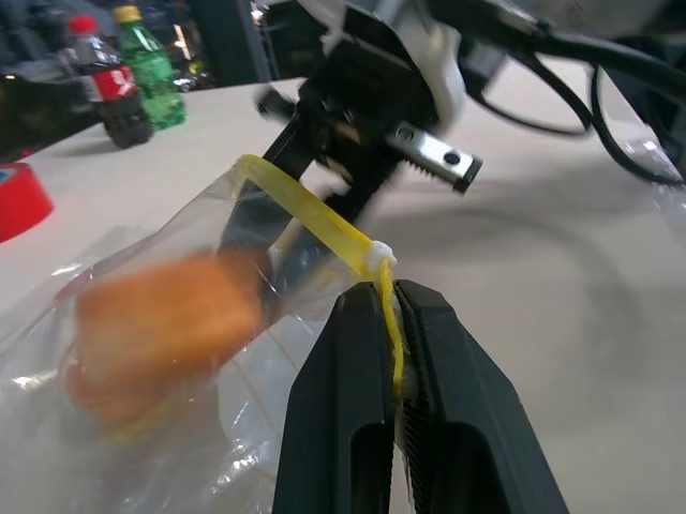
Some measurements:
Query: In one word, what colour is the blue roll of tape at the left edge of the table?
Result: Red
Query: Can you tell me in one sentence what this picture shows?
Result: A black gripper holds the yellow edge of a clear plastic bag over a white table, while another robotic gripper reaches into the bag with a blurry orange-brown item.
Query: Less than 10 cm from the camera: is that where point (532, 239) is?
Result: no
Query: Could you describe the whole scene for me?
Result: Two black robotic grippers are working around a clear plastic bag with a yellow strip along its opening, and something orange-brown is blurred at the bag. They are over a white table with a red roll at the left edge and two plastic bottles, one dark with a red cap and one green with a yellow cap, towards the back. Black cables loop across the upper right, and the background beyond the table is dark.
